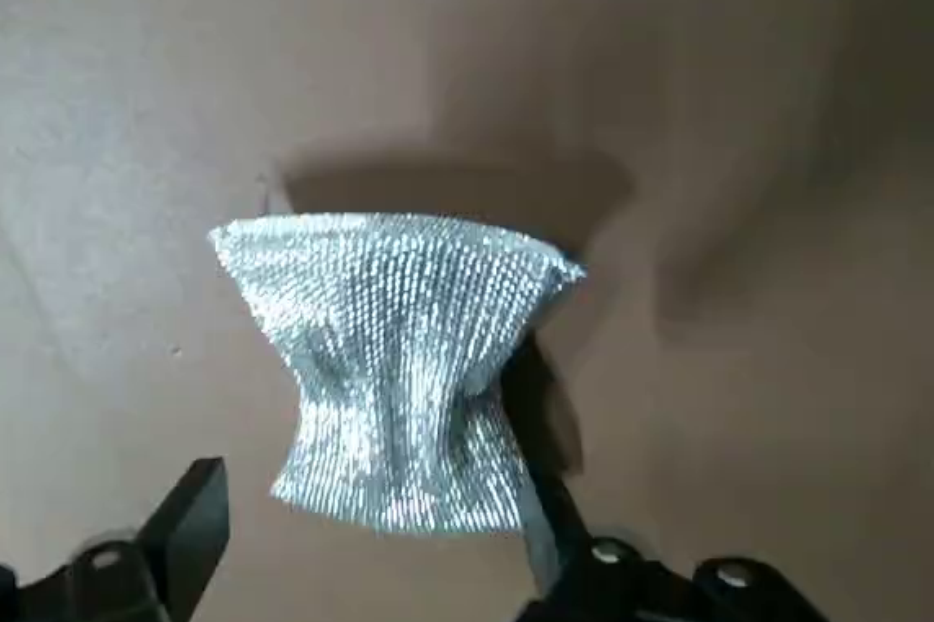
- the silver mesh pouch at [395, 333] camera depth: 16.0cm.
